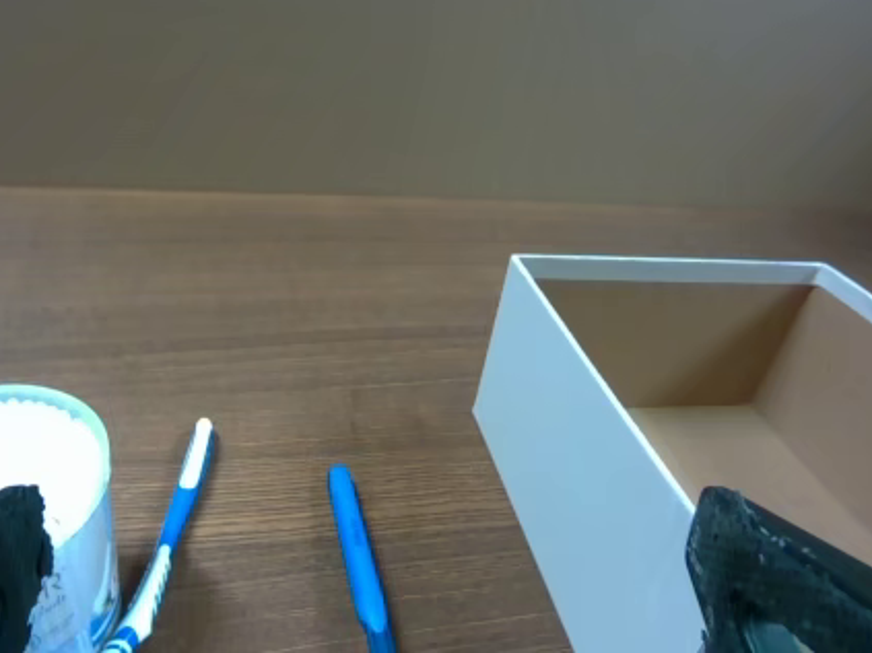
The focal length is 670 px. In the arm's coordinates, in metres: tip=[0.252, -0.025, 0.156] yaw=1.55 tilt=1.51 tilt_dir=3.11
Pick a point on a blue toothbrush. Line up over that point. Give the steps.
Blue toothbrush: pixel (170, 542)
Where the gripper would land: below the picture
Error right in the picture ≈ -0.066 m
Error up in the picture ≈ 0.120 m
Picture right, in the arm's axes = (cos(yaw), sin(yaw)) = (cos(1.55), sin(1.55)) = (0.021, 1.000)
Picture up, in the arm's axes = (-sin(yaw), cos(yaw)) = (-1.000, 0.021)
Move = error right × picture right + error up × picture up = -0.066 × (0.021, 1.000) + 0.120 × (-1.000, 0.021) = (-0.121, -0.063) m
Goal = tip + move = (0.252, -0.025) + (-0.121, -0.063) = (0.131, -0.088) m
Distance to move = √((-0.121)² + (-0.063)²) = 0.136 m
Already lined up (within 0.02 m)? 0.136 ≥ 0.02, so no
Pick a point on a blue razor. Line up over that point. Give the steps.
Blue razor: pixel (359, 555)
Where the gripper would land: below the picture
Error right in the picture ≈ 0.014 m
Error up in the picture ≈ 0.117 m
Picture right, in the arm's axes = (cos(yaw), sin(yaw)) = (cos(1.55), sin(1.55)) = (0.021, 1.000)
Picture up, in the arm's axes = (-sin(yaw), cos(yaw)) = (-1.000, 0.021)
Move = error right × picture right + error up × picture up = 0.014 × (0.021, 1.000) + 0.117 × (-1.000, 0.021) = (-0.117, 0.016) m
Goal = tip + move = (0.252, -0.025) + (-0.117, 0.016) = (0.135, -0.009) m
Distance to move = √((-0.117)² + 0.016²) = 0.118 m
Already lined up (within 0.02 m)? 0.118 ≥ 0.02, so no
